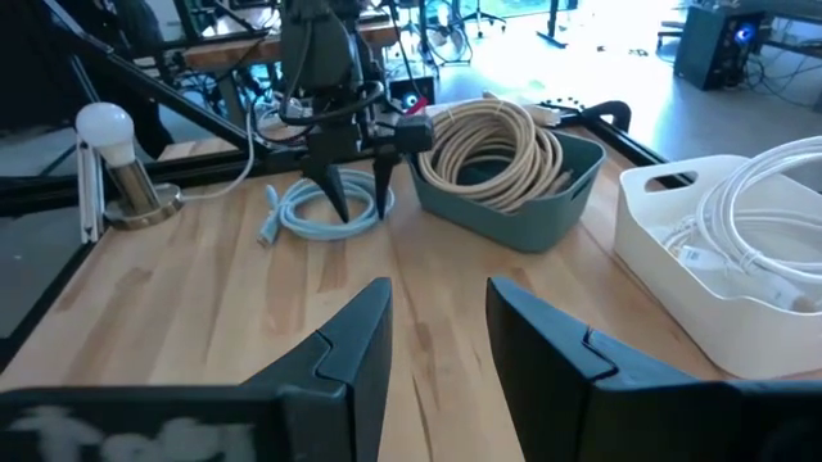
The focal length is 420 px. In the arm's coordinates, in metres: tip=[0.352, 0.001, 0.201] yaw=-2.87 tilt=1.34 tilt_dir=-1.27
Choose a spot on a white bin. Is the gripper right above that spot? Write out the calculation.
White bin: at (760, 340)
Going straight down, the gripper lands: below the image
Offset right in the image ≈ 0.208 m
Offset up in the image ≈ 0.113 m
Image right, in the arm's axes = (cos(yaw), sin(yaw)) = (cos(-2.87), sin(-2.87)) = (-0.963, -0.268)
Image up, in the arm's axes = (-sin(yaw), cos(yaw)) = (0.268, -0.963)
Move = offset right × image right + offset up × image up = 0.208 × (-0.963, -0.268) + 0.113 × (0.268, -0.963) = (-0.170, -0.165) m
Target = tip + move = (0.352, 0.001) + (-0.170, -0.165) = (0.182, -0.164) m
Length of the move = √((-0.170)² + (-0.165)²) = 0.237 m
Lined up (within 0.02 m)? 0.237 ≥ 0.02, so no
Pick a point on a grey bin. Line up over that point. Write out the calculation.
Grey bin: at (529, 230)
Going straight down, the gripper lands: below the image
Offset right in the image ≈ 0.088 m
Offset up in the image ≈ 0.272 m
Image right, in the arm's axes = (cos(yaw), sin(yaw)) = (cos(-2.87), sin(-2.87)) = (-0.963, -0.268)
Image up, in the arm's axes = (-sin(yaw), cos(yaw)) = (0.268, -0.963)
Move = offset right × image right + offset up × image up = 0.088 × (-0.963, -0.268) + 0.272 × (0.268, -0.963) = (-0.012, -0.286) m
Target = tip + move = (0.352, 0.001) + (-0.012, -0.286) = (0.340, -0.285) m
Length of the move = √((-0.012)² + (-0.286)²) = 0.286 m
Lined up to begin with (within 0.02 m)? 0.286 ≥ 0.02, so no
